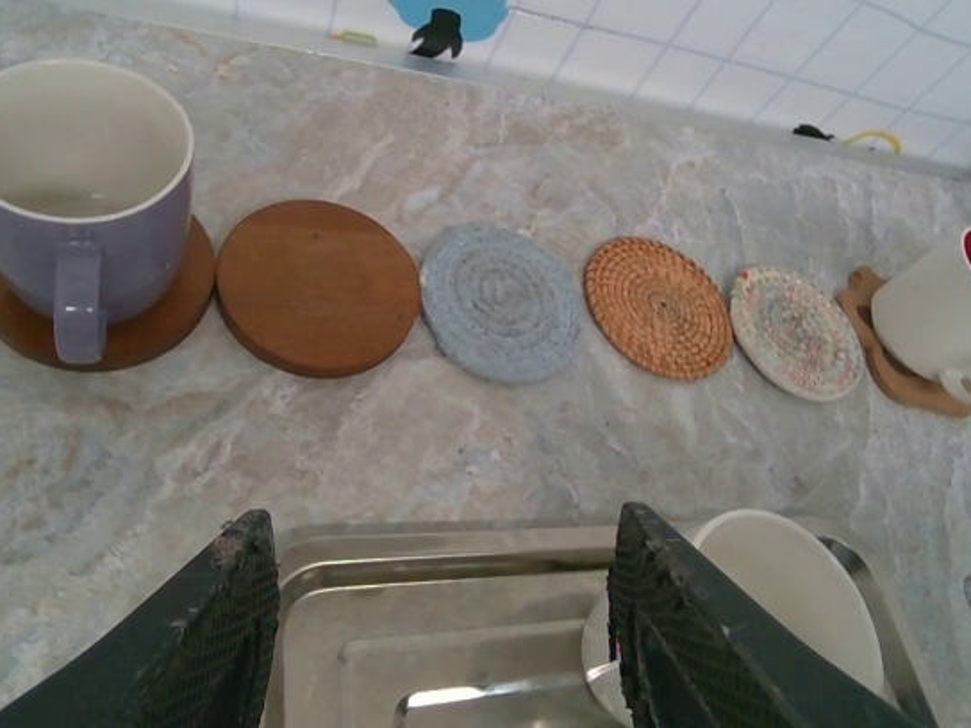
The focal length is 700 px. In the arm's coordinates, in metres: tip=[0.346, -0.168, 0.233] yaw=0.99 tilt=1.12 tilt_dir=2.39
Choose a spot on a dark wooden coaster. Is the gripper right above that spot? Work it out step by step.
Dark wooden coaster: pixel (316, 286)
Spot straight below the gripper: (254, 704)
Offset right in the image: about 0.003 m
Offset up in the image: about 0.194 m
Image right, in the arm's axes = (cos(yaw), sin(yaw)) = (cos(0.99), sin(0.99)) = (0.549, 0.836)
Image up, in the arm's axes = (-sin(yaw), cos(yaw)) = (-0.836, 0.549)
Move = offset right * image right + offset up * image up = 0.003 * (0.549, 0.836) + 0.194 * (-0.836, 0.549) = (-0.161, 0.109) m
Target = tip + move = (0.346, -0.168) + (-0.161, 0.109) = (0.185, -0.059) m
Length of the move = sqrt((-0.161)^2 + 0.109^2) = 0.194 m
Lined up (within 0.02 m)? 0.194 >= 0.02, so no
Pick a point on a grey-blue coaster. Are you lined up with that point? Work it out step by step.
Grey-blue coaster: pixel (502, 300)
Spot straight below the gripper: (254, 704)
Offset right in the image: about 0.112 m
Offset up in the image: about 0.212 m
Image right, in the arm's axes = (cos(yaw), sin(yaw)) = (cos(0.99), sin(0.99)) = (0.549, 0.836)
Image up, in the arm's axes = (-sin(yaw), cos(yaw)) = (-0.836, 0.549)
Move = offset right * image right + offset up * image up = 0.112 * (0.549, 0.836) + 0.212 * (-0.836, 0.549) = (-0.116, 0.210) m
Target = tip + move = (0.346, -0.168) + (-0.116, 0.210) = (0.230, 0.042) m
Length of the move = sqrt((-0.116)^2 + 0.210^2) = 0.240 m
Lined up (within 0.02 m)? 0.240 >= 0.02, so no
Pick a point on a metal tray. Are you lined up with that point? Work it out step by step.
Metal tray: pixel (434, 628)
Spot straight below the gripper: (254, 704)
Offset right in the image: about 0.074 m
Offset up in the image: about 0.032 m
Image right, in the arm's axes = (cos(yaw), sin(yaw)) = (cos(0.99), sin(0.99)) = (0.549, 0.836)
Image up, in the arm's axes = (-sin(yaw), cos(yaw)) = (-0.836, 0.549)
Move = offset right * image right + offset up * image up = 0.074 * (0.549, 0.836) + 0.032 * (-0.836, 0.549) = (0.014, 0.079) m
Target = tip + move = (0.346, -0.168) + (0.014, 0.079) = (0.360, -0.089) m
Length of the move = sqrt(0.014^2 + 0.079^2) = 0.080 m
Lined up (within 0.02 m)? 0.080 >= 0.02, so no
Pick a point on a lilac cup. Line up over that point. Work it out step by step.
Lilac cup: pixel (70, 148)
Spot straight below the gripper: (254, 704)
Offset right in the image: about -0.121 m
Offset up in the image: about 0.212 m
Image right, in the arm's axes = (cos(yaw), sin(yaw)) = (cos(0.99), sin(0.99)) = (0.549, 0.836)
Image up, in the arm's axes = (-sin(yaw), cos(yaw)) = (-0.836, 0.549)
Move = offset right * image right + offset up * image up = -0.121 * (0.549, 0.836) + 0.212 * (-0.836, 0.549) = (-0.244, 0.015) m
Target = tip + move = (0.346, -0.168) + (-0.244, 0.015) = (0.102, -0.153) m
Length of the move = sqrt((-0.244)^2 + 0.015^2) = 0.244 m
Lined up to begin with (within 0.02 m)? 0.244 >= 0.02, so no
